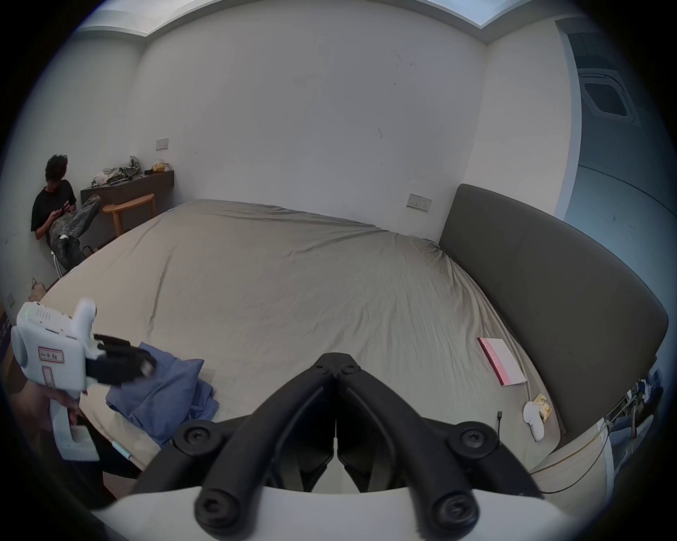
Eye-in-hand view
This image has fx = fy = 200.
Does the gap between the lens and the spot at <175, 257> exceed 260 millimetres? Yes.
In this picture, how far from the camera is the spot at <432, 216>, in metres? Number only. 1.351
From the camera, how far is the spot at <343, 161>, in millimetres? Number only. 1197
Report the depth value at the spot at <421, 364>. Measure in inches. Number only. 18.3
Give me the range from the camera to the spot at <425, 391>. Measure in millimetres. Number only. 391
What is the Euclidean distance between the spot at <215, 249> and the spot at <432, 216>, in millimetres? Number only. 1398
